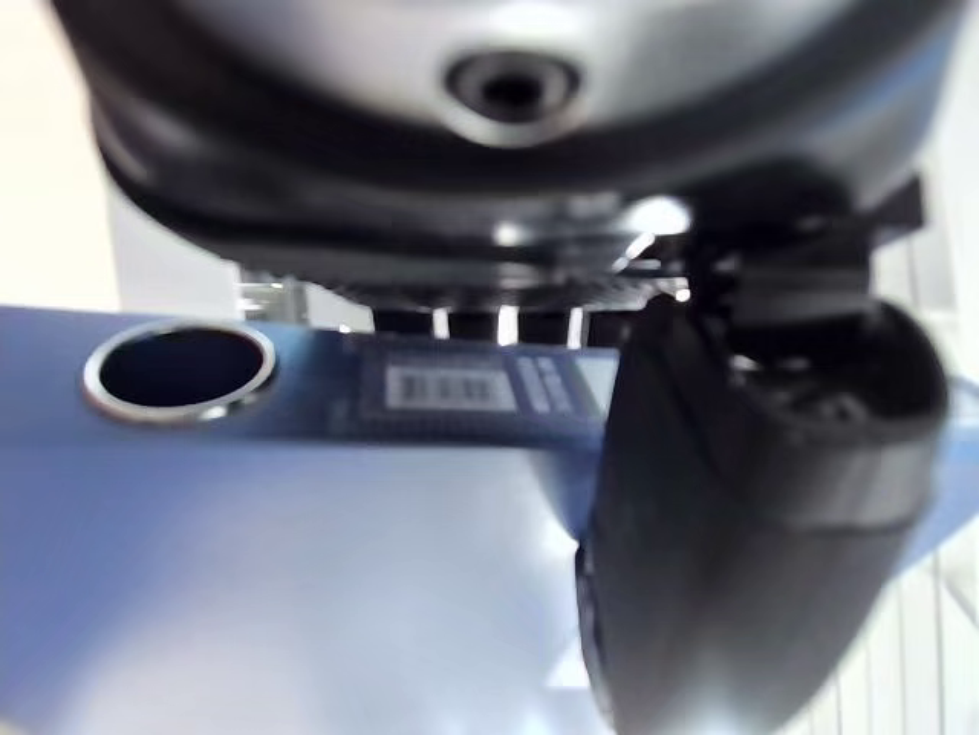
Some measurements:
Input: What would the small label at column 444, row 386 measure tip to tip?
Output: 2.1 cm
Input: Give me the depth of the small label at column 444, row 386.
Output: 7.6 cm
